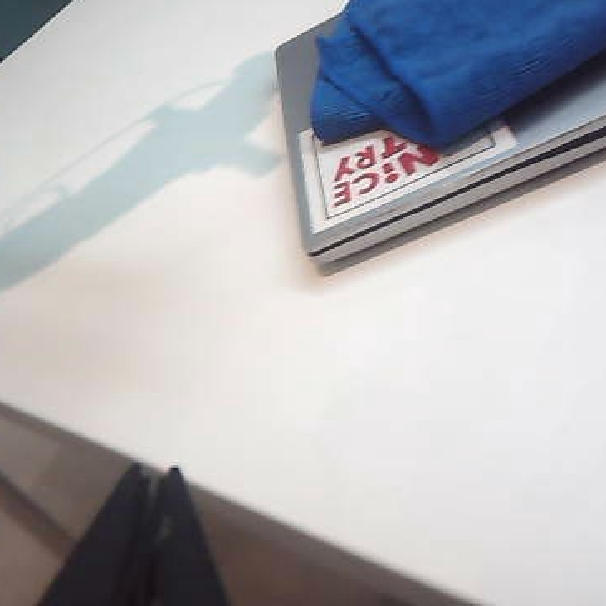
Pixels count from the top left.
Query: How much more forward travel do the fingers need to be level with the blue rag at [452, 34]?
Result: Approximately 302 mm.
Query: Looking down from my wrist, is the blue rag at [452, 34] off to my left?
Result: no
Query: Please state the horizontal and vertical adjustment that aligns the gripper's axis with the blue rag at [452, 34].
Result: Right by 114 mm, then down by 41 mm.
